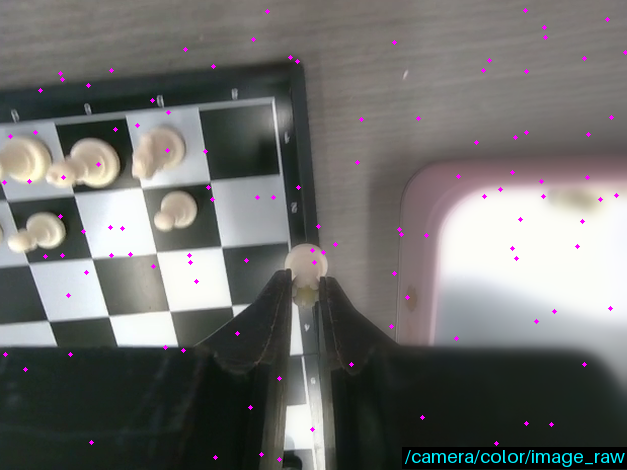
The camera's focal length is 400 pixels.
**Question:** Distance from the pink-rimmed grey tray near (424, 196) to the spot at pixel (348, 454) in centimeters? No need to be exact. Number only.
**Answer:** 12

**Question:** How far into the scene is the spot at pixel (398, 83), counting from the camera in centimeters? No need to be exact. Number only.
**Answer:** 18

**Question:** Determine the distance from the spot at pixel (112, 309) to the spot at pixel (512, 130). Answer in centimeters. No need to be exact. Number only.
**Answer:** 21

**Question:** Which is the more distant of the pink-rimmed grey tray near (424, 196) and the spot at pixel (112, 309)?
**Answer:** spot at pixel (112, 309)

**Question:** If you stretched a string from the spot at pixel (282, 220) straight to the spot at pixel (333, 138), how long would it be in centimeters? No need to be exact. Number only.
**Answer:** 5

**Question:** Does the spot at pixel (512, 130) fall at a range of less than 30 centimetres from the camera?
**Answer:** yes

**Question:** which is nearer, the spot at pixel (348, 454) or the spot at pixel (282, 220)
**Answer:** spot at pixel (348, 454)

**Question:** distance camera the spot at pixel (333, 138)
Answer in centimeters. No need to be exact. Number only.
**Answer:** 19

